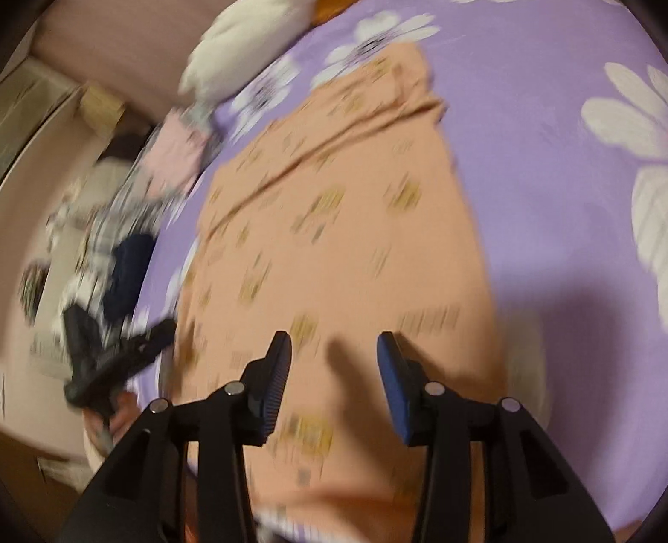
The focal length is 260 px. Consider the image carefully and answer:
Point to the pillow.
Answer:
(248, 40)

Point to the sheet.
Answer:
(547, 121)

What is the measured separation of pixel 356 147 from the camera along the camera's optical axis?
0.208 metres

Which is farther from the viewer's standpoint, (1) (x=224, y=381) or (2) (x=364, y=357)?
(1) (x=224, y=381)

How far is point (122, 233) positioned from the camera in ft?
2.600

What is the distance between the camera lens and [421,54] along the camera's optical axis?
198 mm

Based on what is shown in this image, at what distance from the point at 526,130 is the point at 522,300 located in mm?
113

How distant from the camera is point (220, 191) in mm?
370

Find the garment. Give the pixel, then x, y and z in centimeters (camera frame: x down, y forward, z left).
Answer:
(356, 232), at (-2.5, 17.0, -1.5)

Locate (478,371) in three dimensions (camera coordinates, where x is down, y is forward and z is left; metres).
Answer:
(0.043, 0.095, -0.063)

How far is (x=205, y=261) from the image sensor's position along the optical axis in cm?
32.2

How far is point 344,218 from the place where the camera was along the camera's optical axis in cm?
18.2

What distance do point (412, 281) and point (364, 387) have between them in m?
0.060

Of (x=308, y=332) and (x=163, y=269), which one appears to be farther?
(x=163, y=269)

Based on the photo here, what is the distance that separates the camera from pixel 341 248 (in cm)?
17.3

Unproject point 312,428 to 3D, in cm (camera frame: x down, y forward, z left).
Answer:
(9.1, 13.3, 1.3)

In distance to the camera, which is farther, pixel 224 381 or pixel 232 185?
pixel 232 185

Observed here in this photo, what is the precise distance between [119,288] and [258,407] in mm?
814

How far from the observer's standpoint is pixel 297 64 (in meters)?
0.432

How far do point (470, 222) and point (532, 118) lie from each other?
0.324 ft
